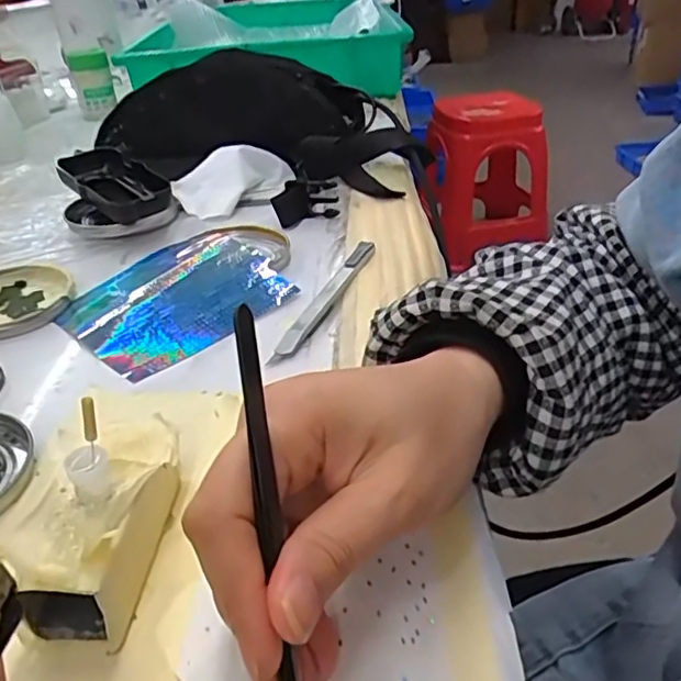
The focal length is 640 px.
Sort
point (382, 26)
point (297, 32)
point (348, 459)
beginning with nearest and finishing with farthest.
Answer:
point (348, 459) < point (382, 26) < point (297, 32)

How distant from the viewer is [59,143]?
2.736ft

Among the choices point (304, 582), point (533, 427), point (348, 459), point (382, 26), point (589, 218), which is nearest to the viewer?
point (304, 582)

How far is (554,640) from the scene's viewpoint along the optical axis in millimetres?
383

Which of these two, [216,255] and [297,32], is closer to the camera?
[216,255]

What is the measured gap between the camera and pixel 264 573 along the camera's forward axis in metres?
0.168

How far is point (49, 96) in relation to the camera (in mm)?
891

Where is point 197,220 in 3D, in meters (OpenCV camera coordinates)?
(-0.118, -0.099, 0.530)

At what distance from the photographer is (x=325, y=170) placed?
1.817 ft

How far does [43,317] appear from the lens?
39.7cm

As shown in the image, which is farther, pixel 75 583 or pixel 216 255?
pixel 216 255

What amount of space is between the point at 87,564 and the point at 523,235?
2.075 meters

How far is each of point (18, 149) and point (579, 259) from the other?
2.307 ft

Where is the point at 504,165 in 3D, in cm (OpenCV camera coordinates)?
(56.5, -60.3, 221.7)

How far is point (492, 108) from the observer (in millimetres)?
2020

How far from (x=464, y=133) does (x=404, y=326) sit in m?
1.809

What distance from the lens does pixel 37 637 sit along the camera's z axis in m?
0.216

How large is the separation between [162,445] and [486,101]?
2.025 meters

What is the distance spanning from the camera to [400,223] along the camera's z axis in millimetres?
499

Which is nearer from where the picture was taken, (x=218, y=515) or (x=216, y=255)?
(x=218, y=515)

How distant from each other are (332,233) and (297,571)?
354 millimetres

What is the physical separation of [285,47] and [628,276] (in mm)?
547

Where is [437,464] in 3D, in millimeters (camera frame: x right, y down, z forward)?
(30, 38, 200)
